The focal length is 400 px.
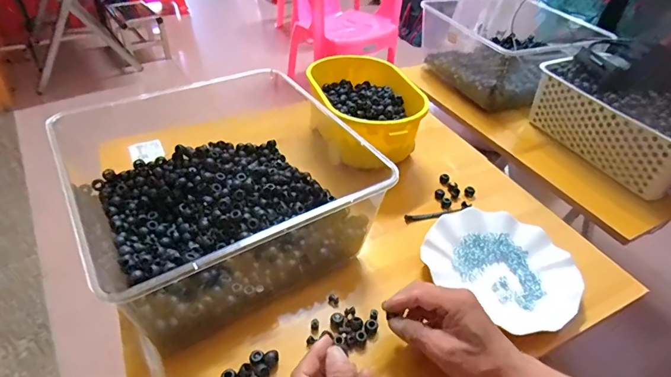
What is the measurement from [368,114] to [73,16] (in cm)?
177.1

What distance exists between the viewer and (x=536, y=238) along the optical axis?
539 millimetres

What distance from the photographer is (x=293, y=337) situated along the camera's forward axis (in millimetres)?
430

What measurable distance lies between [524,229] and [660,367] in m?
1.12

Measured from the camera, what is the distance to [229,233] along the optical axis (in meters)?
0.46

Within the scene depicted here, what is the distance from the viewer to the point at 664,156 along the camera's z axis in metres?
0.60

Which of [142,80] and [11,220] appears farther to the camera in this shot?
[142,80]

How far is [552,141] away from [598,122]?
93 millimetres

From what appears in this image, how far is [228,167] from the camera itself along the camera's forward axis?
1.828 feet

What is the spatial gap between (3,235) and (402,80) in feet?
3.82

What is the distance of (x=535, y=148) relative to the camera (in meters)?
0.74

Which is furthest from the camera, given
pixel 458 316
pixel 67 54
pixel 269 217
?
pixel 67 54

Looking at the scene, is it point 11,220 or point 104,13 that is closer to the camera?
point 11,220

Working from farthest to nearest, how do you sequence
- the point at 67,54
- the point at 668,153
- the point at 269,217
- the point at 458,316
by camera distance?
1. the point at 67,54
2. the point at 668,153
3. the point at 269,217
4. the point at 458,316

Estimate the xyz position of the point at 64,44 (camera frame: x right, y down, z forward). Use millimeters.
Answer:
(-1223, -650, 1820)

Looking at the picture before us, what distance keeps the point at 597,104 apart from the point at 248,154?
572 millimetres

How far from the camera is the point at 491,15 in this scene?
3.833 feet

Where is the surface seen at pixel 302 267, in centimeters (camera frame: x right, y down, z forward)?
(-3.7, 8.9, 45.2)

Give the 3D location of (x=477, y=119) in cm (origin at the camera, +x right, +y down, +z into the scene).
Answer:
(27.8, -13.5, 79.0)

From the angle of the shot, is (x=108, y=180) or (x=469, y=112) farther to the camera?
(x=469, y=112)

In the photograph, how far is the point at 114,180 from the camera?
0.53 m

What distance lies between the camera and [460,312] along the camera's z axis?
0.36 m

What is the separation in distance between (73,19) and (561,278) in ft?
6.88
